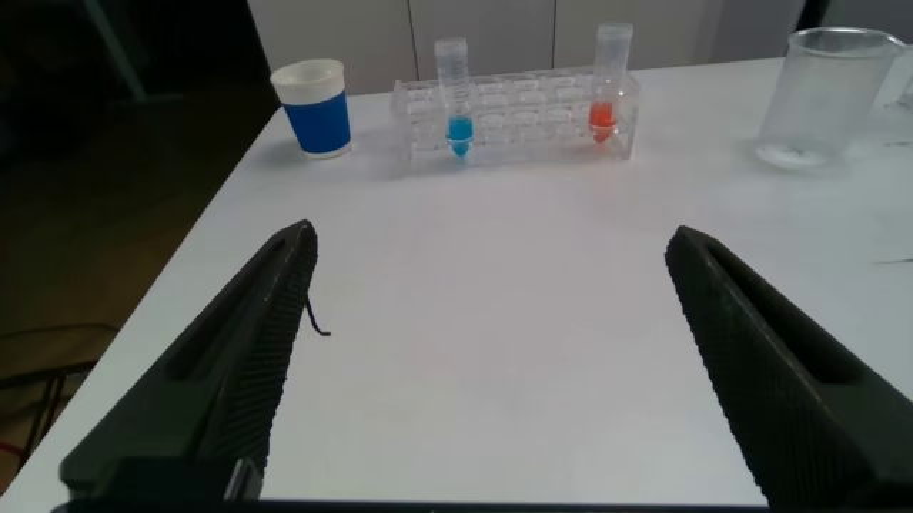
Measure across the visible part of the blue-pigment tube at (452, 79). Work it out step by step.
Physical size ≈ 10.9 cm
Edges: (450, 38), (458, 153)
Size in the image = sqrt((458 - 450)^2 + (153 - 38)^2) = 115 px
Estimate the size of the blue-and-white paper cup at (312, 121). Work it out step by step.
Physical size ≈ 10.5 cm
Edges: (306, 62), (316, 157)
Size in the image = sqrt((316 - 306)^2 + (157 - 62)^2) = 96 px
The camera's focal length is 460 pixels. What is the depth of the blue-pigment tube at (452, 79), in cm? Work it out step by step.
Depth = focal length * physical size / size in the image = 460 * 10.9 / 115 = 43.6 cm
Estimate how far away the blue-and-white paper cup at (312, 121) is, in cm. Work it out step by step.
Depth = focal length * physical size / size in the image = 460 * 10.5 / 96 = 50.3 cm
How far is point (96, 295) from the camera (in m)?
1.567
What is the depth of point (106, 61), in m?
2.783
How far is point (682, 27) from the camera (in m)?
1.055
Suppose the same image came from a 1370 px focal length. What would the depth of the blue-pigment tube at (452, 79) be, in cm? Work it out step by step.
Depth = focal length * physical size / size in the image = 1370 * 10.9 / 115 = 129.9 cm
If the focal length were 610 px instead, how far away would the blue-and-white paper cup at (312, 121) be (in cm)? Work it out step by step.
Depth = focal length * physical size / size in the image = 610 * 10.5 / 96 = 66.7 cm
